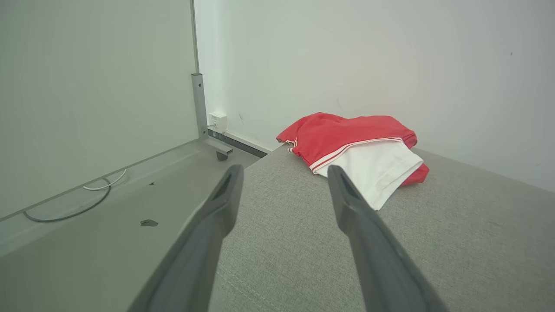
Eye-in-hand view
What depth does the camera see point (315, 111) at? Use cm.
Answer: 81.1 cm
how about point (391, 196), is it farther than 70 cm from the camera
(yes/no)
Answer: no
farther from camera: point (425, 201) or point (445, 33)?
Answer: point (445, 33)
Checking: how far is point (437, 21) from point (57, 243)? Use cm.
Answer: 120.2 cm
